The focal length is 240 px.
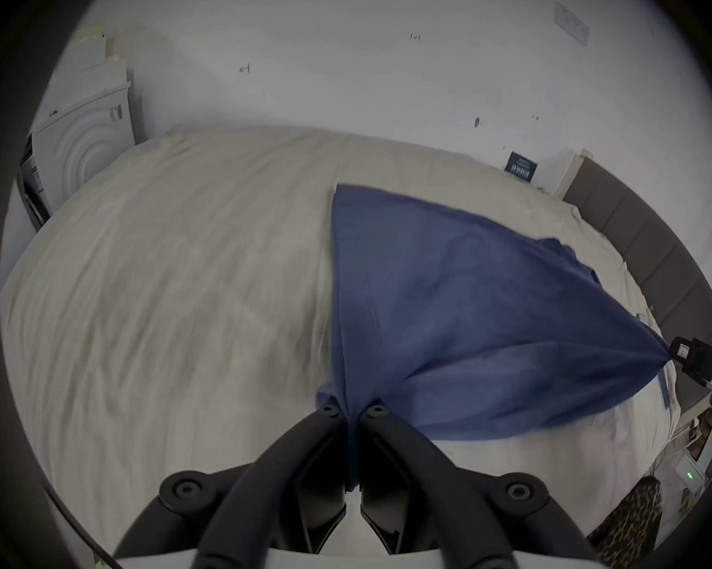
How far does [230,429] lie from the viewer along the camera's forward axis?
13.9cm

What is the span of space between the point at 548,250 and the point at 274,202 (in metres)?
0.476

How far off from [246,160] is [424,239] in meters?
0.439

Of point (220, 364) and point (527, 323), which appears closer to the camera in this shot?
point (220, 364)

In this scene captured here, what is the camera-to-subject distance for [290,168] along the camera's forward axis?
0.432 m

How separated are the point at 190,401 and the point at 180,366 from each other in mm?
35

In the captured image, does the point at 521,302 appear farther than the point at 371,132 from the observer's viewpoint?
No

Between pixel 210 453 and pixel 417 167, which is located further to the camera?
pixel 417 167

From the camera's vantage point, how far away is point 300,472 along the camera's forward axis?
2.06 inches

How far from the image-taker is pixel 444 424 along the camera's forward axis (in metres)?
0.144

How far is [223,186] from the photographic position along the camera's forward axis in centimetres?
35.8

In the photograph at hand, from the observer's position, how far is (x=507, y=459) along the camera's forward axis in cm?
14.7

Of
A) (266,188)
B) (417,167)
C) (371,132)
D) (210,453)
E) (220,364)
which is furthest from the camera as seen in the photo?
(371,132)

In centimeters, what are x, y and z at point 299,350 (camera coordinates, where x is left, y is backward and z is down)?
(4.9, -19.5, 5.8)

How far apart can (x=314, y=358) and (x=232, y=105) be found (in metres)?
1.114

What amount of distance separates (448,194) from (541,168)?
2.989ft

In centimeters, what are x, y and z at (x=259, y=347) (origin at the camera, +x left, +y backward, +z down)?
(8.5, -19.0, 5.5)

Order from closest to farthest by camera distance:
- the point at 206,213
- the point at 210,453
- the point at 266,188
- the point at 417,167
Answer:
1. the point at 210,453
2. the point at 206,213
3. the point at 266,188
4. the point at 417,167

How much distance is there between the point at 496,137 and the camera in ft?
2.601

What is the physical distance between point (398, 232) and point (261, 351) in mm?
209

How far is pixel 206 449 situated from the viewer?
0.406 feet

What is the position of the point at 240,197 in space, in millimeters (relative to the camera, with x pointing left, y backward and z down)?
(187, -336, -144)

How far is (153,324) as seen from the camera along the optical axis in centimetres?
17.8
